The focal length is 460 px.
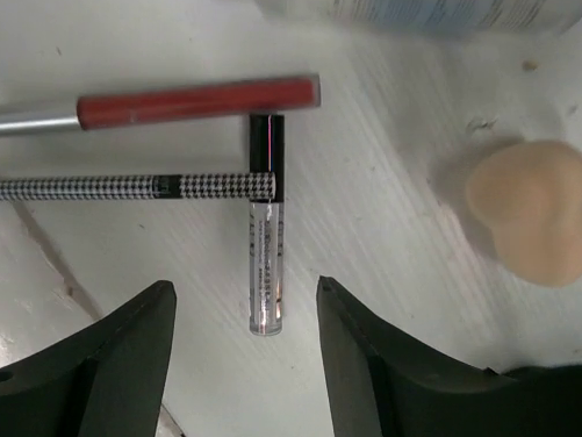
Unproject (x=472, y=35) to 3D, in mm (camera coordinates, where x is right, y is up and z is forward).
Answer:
(67, 68, 176)

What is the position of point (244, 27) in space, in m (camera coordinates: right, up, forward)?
(-0.018, 0.072, 0.174)

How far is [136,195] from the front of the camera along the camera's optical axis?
0.18 meters

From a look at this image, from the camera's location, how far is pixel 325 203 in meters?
0.19

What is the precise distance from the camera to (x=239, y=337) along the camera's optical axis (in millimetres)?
200

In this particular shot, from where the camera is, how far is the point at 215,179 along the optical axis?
177 mm

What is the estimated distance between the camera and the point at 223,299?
0.20m

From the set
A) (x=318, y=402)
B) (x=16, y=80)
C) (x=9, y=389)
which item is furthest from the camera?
(x=318, y=402)

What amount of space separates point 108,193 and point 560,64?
0.595 ft

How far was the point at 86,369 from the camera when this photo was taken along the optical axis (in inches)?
3.01

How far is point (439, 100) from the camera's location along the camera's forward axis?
0.18m

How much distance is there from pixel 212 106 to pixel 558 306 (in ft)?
0.54

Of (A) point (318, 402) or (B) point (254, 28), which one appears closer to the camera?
(B) point (254, 28)

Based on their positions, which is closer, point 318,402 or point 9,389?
point 9,389

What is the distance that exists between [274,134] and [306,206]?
3.3 centimetres

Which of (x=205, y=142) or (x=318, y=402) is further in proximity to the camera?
(x=318, y=402)

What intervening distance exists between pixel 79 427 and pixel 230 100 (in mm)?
128

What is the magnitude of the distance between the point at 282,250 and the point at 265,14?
92mm

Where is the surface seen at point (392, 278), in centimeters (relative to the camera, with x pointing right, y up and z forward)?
(4.2, -2.5, 19.5)

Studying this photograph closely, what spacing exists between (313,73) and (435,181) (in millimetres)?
64

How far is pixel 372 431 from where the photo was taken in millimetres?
77

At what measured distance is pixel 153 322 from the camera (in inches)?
4.69

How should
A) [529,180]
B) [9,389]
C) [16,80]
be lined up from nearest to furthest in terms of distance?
1. [9,389]
2. [529,180]
3. [16,80]
